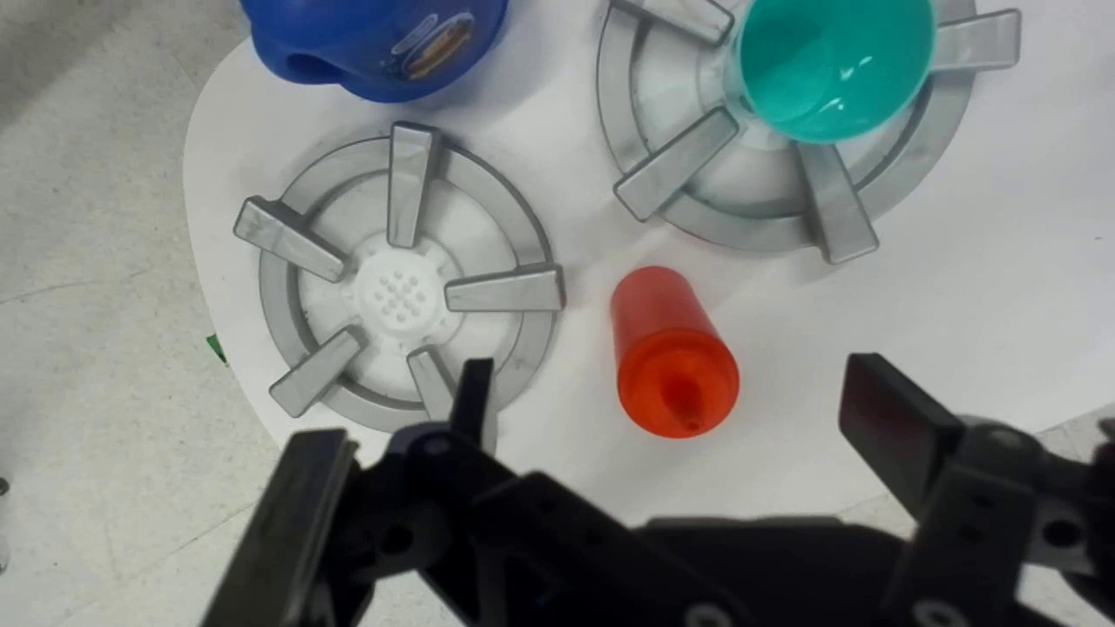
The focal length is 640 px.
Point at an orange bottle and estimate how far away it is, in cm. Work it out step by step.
Position in the image: (675, 362)
Edge pixels: (617, 383), (712, 326)
Apparent span = √((712 - 617)² + (383 - 326)²) = 111 px
Actual span ≈ 3.2 cm
Distance = focal length · actual span / apparent span = 640 · 3.2 / 111 = 18.5 cm
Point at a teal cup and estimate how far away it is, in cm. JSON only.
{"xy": [826, 68], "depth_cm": 20.1}
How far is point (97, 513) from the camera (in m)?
0.911
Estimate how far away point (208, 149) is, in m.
0.285
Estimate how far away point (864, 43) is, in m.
0.183
